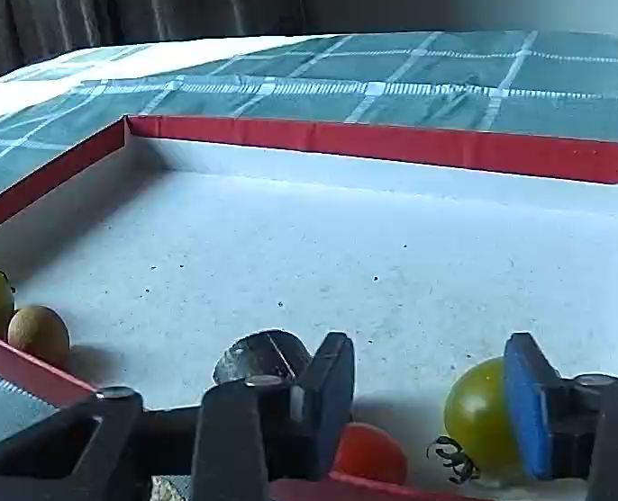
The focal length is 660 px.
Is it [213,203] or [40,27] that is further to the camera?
[40,27]

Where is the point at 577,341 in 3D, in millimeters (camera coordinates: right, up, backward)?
(93, -33, -224)

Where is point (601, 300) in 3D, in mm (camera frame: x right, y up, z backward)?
(109, -21, -238)

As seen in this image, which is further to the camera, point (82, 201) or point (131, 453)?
point (82, 201)

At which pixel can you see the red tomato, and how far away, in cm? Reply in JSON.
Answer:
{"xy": [371, 455], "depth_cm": 17.4}

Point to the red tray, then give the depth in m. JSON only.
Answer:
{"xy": [383, 140], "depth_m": 0.329}

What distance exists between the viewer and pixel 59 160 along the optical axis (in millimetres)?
370

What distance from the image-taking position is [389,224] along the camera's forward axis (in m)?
0.31

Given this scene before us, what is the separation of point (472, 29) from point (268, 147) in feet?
2.99

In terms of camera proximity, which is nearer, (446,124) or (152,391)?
(152,391)

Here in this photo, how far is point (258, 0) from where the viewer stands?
4.303ft

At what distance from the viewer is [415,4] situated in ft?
3.93

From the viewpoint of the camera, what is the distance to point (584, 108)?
0.39 metres

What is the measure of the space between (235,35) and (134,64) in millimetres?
657

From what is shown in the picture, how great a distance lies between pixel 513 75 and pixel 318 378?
1.354 ft

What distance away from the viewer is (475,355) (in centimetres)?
23.1

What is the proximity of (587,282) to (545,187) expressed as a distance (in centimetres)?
6.1

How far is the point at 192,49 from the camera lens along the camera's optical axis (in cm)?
68.3

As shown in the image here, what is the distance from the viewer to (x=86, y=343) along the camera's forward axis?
10.72 inches

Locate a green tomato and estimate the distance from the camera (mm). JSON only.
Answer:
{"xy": [477, 413], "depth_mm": 172}
